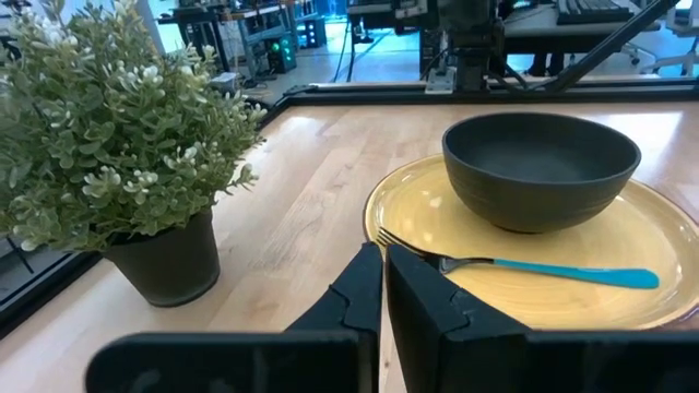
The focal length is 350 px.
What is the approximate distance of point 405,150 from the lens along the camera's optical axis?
497 millimetres

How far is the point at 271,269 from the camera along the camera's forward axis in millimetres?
312

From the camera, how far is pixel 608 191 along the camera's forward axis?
243 millimetres

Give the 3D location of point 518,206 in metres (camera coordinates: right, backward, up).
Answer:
(0.124, -0.263, -0.005)

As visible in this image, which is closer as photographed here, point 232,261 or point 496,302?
point 496,302

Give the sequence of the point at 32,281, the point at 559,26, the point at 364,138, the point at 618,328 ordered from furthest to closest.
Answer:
1. the point at 559,26
2. the point at 364,138
3. the point at 32,281
4. the point at 618,328

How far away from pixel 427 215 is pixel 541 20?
2.889ft

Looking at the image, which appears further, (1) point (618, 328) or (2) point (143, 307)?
(2) point (143, 307)

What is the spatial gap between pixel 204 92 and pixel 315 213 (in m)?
0.20

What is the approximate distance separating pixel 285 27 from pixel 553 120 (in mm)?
4707

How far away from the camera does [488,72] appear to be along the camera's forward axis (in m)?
0.62

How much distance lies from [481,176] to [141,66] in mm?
231

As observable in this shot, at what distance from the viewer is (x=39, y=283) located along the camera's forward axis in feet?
1.00

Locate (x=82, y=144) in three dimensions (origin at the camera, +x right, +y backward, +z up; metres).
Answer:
(-0.138, -0.179, 0.028)

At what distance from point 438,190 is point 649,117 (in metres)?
0.38

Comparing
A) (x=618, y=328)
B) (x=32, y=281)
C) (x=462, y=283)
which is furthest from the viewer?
(x=32, y=281)

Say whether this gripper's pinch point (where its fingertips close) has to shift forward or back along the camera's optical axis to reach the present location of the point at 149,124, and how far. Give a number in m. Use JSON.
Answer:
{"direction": "forward", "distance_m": 0.077}

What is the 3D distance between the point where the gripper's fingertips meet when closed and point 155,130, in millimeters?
154

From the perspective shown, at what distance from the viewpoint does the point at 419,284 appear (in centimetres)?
7.6

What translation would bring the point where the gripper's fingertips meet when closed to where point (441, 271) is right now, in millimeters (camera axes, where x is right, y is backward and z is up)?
(61, -171, -38)

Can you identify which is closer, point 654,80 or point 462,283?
point 462,283

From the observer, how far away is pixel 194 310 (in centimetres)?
27.8

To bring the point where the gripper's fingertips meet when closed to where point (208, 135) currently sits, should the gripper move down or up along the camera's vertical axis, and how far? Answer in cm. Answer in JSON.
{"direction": "up", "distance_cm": 6.0}

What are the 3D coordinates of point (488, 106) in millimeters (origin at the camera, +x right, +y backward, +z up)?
(240, -619, 165)

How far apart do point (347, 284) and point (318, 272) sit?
0.759ft

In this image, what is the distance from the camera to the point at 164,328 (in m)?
0.27

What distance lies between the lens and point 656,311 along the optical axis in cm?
22.9
